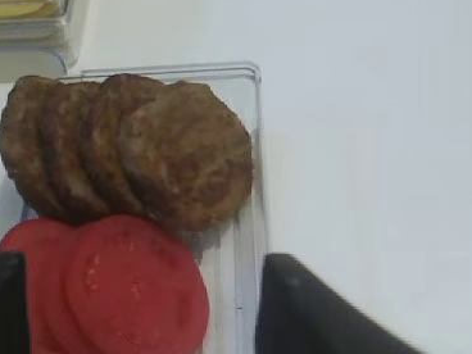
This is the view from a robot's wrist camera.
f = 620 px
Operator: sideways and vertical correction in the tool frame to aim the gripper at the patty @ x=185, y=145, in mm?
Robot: 25 mm right, then 51 mm down.
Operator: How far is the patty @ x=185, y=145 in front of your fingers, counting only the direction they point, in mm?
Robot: 236 mm.
